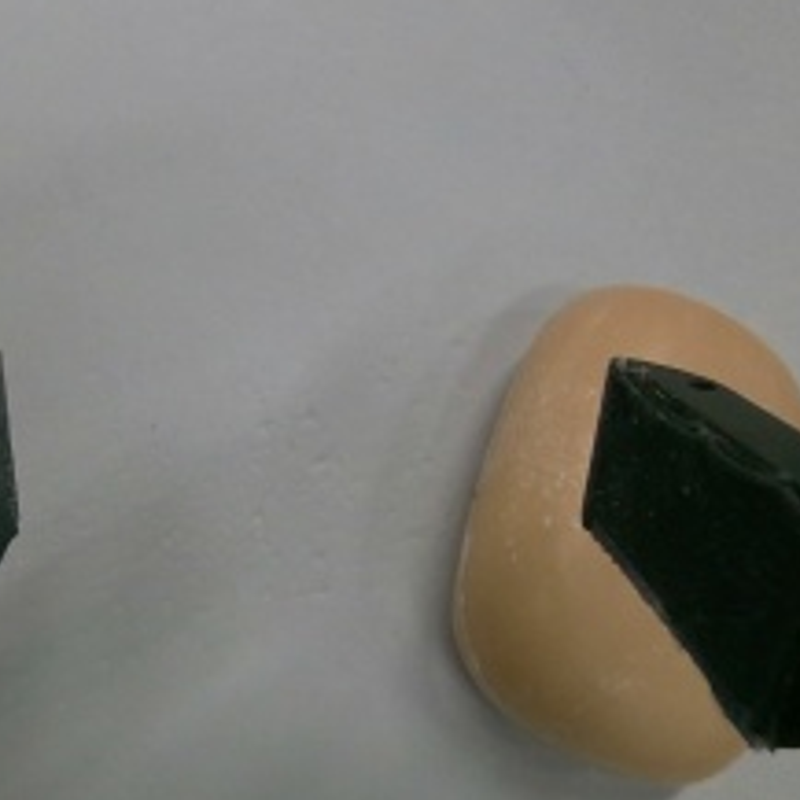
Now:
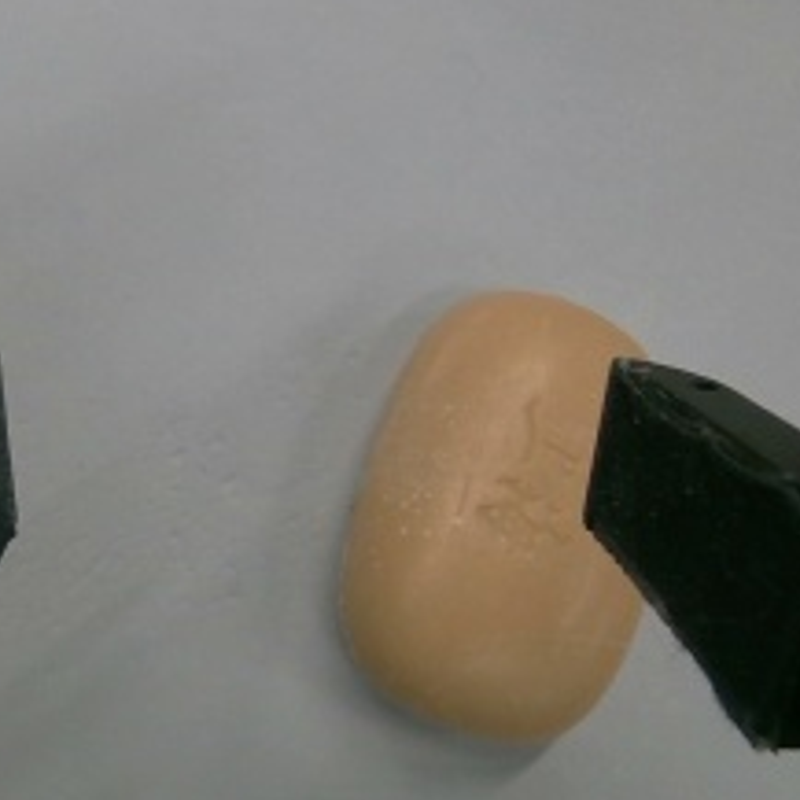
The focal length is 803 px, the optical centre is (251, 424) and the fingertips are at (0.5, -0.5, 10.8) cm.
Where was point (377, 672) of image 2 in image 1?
[507, 686]
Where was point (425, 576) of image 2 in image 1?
[572, 574]
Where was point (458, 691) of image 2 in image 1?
[607, 712]
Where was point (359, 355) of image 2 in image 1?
[464, 344]
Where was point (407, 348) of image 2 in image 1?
[523, 340]
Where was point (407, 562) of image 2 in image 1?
[549, 556]
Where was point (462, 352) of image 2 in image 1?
[587, 344]
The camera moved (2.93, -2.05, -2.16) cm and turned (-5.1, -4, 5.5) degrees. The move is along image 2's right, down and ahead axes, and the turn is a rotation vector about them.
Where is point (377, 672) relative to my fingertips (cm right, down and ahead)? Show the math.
In image 1: (507, 686)
Lens distortion: small
Without the rotation = (507, 686) rotated by (5.1, 4, -5.5) degrees = (584, 587)
Shift in x = 584 - 377 = 207 px
Pixels from centre = 584 - 251 = 333 px
Depth = (focal length * move right - pixels from centre * move ahead) / shift = (803 * 2.93 - 333 * (-2.16)) / 207 = (2352.79 - (-719.28)) / 207 = 3072.07 / 207 = 14.8 cm
Right of the camera = (x - centre x) * depth / focal length = (377 - 251) * 14.8 / 803 = 2.3 cm
Down from the camera = (y - centre y) * depth / focal length = (672 - 424) * 14.8 / 803 = 4.6 cm
Offset = (right, down, depth) - fingertips = (2.3, 4.6, 14.8) - (0.5, -0.5, 10.8) = (1.8, 5.1, 4.0) cm
Between the fingers? no
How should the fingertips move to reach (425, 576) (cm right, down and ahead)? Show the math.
In image 1: (572, 574)
Lens distortion: small
Without the rotation = (572, 574) rotated by (5.1, 4, -5.5) degrees = (645, 470)
Shift in x = 645 - 425 = 220 px
Pixels from centre = 645 - 251 = 394 px
Depth = (focal length * move right - pixels from centre * move ahead) / shift = (803 * 2.93 - 394 * (-2.16)) / 220 = (2352.79 - (-851.04)) / 220 = 3203.83 / 220 = 14.6 cm
Right of the camera = (x - centre x) * depth / focal length = (425 - 251) * 14.6 / 803 = 3.2 cm
Down from the camera = (y - centre y) * depth / focal length = (576 - 424) * 14.6 / 803 = 2.8 cm
Offset = (right, down, depth) - fingertips = (3.2, 2.8, 14.6) - (0.5, -0.5, 10.8) = (2.7, 3.3, 3.8) cm
Between the fingers? no
